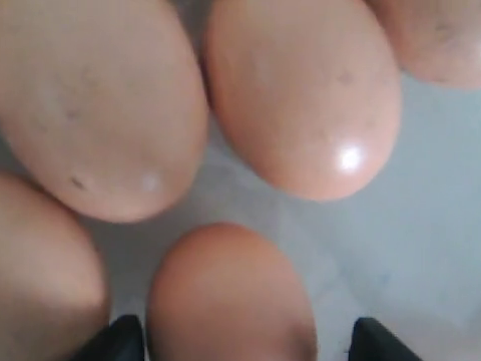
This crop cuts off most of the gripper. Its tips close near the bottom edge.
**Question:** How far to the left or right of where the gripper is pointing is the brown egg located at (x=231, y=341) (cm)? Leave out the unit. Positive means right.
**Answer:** -0.4

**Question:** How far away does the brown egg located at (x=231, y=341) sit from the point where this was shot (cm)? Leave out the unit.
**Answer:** 10.4

